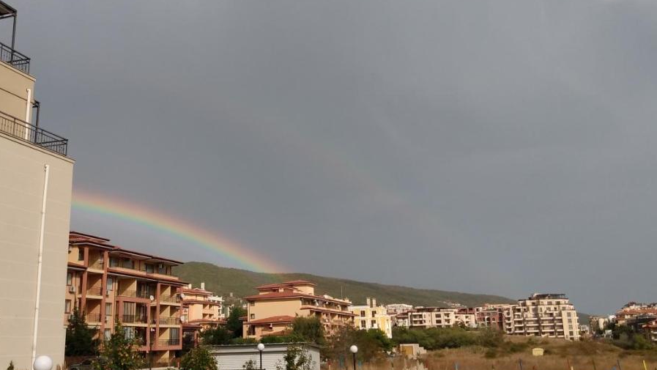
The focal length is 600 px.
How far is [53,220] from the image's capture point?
20.4m

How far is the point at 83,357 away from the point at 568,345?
171 feet

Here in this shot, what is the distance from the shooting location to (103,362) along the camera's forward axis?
40.4 ft

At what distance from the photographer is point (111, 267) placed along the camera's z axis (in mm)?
59251

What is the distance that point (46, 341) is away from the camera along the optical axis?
19706mm

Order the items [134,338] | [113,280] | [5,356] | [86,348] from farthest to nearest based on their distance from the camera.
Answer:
1. [113,280]
2. [86,348]
3. [5,356]
4. [134,338]

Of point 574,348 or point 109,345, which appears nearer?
point 109,345

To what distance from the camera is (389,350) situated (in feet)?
229

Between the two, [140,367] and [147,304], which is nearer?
[140,367]

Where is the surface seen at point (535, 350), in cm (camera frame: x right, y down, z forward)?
(2086, 1667, 6289)

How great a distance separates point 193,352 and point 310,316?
5896 centimetres

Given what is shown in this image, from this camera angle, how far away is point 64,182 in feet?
69.9

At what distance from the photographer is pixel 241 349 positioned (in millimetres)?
30577

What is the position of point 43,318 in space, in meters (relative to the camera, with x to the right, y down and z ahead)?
(-9.40, 4.39, 19.67)

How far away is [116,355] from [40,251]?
30.4ft

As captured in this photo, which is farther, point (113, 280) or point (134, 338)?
point (113, 280)

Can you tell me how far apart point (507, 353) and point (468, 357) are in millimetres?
12604

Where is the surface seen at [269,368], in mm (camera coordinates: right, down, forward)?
(-2944, 9088, 30338)

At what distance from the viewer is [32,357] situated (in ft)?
62.5

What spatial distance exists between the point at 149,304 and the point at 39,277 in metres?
46.0

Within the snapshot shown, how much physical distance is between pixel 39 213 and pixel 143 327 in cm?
4522

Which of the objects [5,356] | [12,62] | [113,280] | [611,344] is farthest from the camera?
[611,344]

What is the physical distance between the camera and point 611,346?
7010 centimetres
